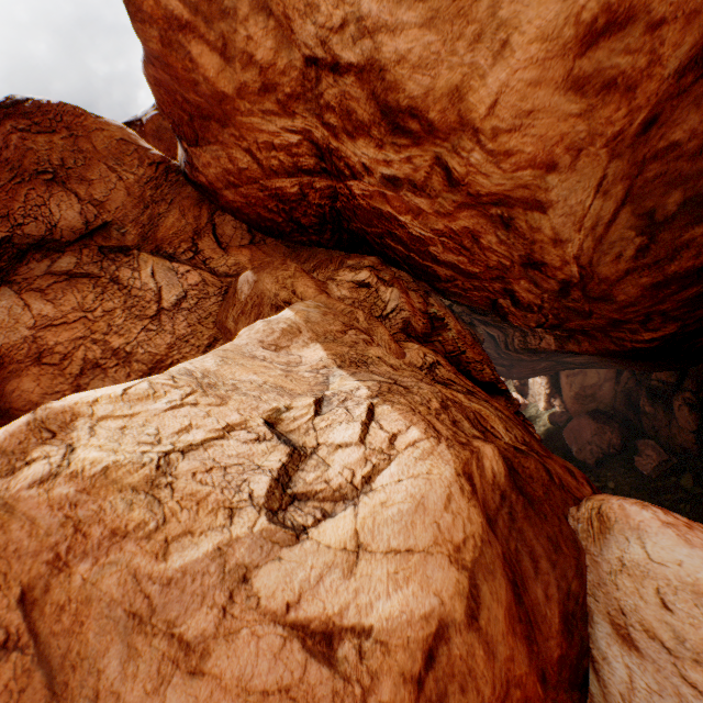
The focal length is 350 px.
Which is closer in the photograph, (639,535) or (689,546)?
(689,546)

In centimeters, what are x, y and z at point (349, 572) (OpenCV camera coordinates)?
(-2, 304, 482)

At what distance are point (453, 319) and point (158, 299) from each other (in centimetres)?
1259

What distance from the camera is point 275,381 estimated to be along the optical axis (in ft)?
25.2

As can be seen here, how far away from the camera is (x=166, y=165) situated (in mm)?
18797

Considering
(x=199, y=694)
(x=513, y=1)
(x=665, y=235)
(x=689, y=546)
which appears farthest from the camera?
(x=665, y=235)

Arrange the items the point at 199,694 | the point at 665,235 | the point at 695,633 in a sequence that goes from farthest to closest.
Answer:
the point at 665,235
the point at 695,633
the point at 199,694

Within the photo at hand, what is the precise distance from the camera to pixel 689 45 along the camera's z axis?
782 centimetres

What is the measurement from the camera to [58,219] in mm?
15938

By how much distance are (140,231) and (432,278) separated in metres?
13.7

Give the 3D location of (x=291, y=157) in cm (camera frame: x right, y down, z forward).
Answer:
(-232, -751, 1361)

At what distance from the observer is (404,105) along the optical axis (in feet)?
30.5

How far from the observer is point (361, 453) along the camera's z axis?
19.3 feet

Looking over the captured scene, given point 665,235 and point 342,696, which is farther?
point 665,235

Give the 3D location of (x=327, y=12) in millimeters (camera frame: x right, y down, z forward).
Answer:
(-576, -8262, 8570)

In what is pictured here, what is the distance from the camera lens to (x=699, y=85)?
8211 millimetres

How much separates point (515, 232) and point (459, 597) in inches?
402

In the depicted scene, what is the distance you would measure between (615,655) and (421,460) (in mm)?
3863

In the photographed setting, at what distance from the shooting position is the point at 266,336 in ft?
33.2

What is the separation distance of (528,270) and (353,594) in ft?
37.1

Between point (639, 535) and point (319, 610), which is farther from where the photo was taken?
point (639, 535)

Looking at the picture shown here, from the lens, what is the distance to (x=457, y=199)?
11258mm

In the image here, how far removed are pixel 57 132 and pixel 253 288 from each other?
1396 cm
